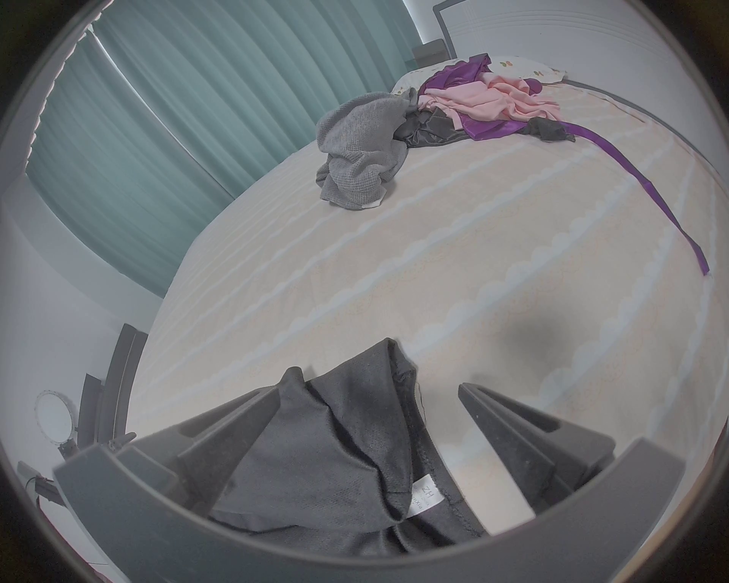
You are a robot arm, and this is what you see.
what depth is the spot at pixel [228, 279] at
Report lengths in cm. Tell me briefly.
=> The depth is 35.6 centimetres.
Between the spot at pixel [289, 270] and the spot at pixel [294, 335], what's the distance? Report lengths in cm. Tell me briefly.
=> ~10.5 centimetres
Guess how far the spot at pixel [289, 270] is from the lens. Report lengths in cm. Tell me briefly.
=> 26.3 centimetres from the camera.
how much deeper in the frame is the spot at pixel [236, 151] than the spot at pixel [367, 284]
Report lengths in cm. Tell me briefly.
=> It's 82.8 centimetres farther away.
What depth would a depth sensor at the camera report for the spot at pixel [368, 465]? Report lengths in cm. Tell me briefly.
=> The spot at pixel [368, 465] sits about 10.4 centimetres away.
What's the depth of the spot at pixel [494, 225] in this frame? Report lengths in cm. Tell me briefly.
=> Estimated at 15.9 centimetres.
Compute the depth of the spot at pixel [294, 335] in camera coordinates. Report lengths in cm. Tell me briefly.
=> The camera is 19.7 centimetres from the spot at pixel [294, 335].
